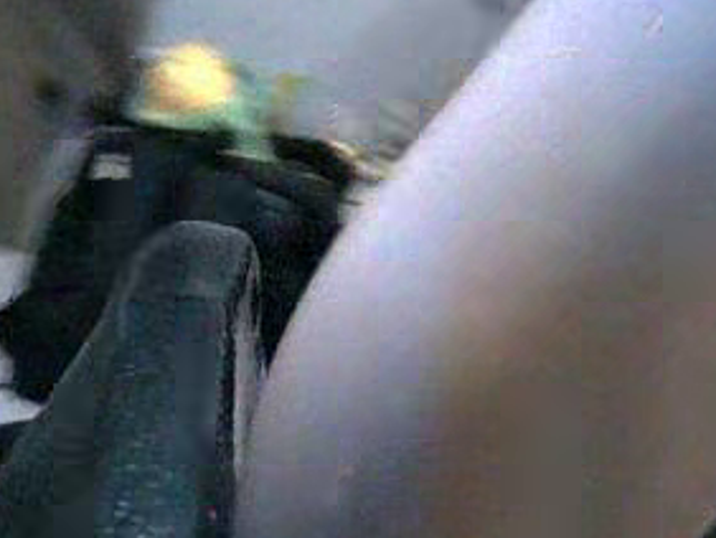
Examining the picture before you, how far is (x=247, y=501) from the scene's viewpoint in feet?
0.22

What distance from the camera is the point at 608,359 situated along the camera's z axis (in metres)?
0.08

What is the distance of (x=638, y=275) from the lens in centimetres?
7.8

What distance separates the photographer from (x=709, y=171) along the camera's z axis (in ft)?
0.25

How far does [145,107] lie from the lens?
82.7 centimetres
